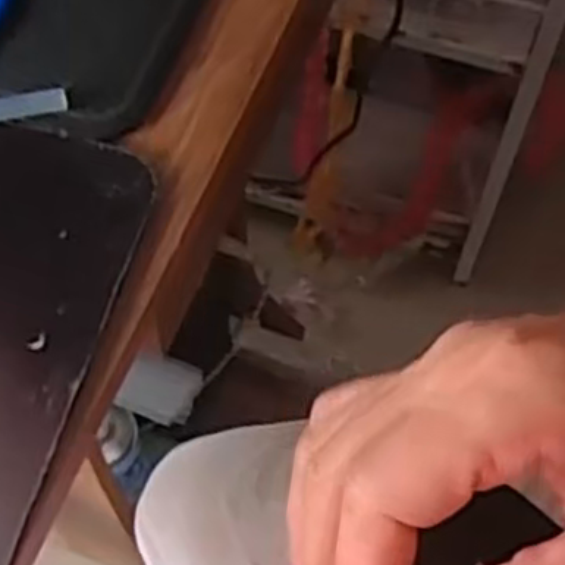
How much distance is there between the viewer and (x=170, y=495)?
0.538m

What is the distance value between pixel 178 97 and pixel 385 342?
723 millimetres

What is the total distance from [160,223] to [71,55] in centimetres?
7.4

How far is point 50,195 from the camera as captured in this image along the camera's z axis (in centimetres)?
33.5

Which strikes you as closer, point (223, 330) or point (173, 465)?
point (173, 465)

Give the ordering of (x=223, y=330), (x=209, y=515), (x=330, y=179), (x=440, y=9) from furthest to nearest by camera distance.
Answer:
1. (x=330, y=179)
2. (x=223, y=330)
3. (x=440, y=9)
4. (x=209, y=515)

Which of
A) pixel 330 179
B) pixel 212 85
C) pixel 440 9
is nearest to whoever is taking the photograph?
pixel 212 85

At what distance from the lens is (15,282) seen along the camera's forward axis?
1.057ft

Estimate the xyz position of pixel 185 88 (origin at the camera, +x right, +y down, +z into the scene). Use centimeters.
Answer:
(-3.4, -6.6, 36.3)

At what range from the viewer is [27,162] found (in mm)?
342

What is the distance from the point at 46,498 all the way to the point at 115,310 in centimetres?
6.3

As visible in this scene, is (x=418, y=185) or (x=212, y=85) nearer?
(x=212, y=85)

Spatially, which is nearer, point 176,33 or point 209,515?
point 176,33

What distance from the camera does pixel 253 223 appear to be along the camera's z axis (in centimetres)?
110.8

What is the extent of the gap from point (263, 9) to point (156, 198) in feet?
0.278

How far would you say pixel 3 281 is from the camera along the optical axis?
322 mm

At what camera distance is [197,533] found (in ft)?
1.720

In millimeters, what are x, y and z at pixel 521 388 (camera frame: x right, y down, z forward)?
(49, 22, 215)

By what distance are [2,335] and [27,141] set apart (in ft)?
0.233

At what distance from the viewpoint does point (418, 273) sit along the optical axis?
1.094m

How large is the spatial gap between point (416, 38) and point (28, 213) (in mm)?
570

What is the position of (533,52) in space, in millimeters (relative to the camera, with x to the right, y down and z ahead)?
(189, -173, 826)

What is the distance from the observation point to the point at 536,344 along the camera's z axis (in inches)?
8.63
